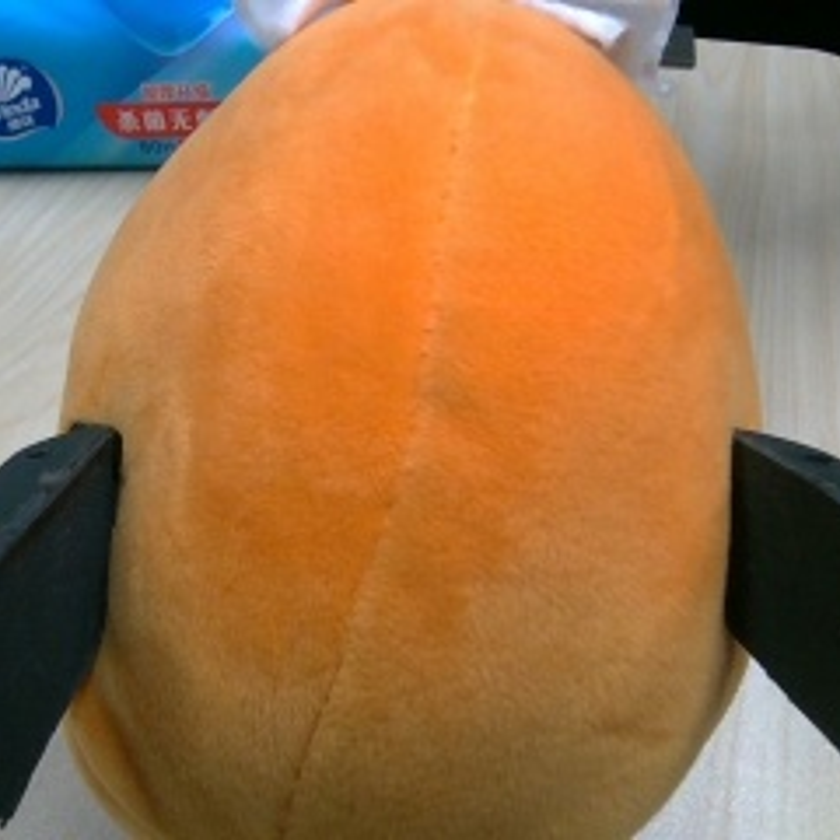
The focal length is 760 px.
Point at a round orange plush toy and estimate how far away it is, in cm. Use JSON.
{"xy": [414, 362], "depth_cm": 7.4}
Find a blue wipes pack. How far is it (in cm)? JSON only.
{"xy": [61, 82], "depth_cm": 27.2}
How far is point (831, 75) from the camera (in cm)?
34.1
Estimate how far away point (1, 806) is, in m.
0.065
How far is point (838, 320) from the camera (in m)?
0.228
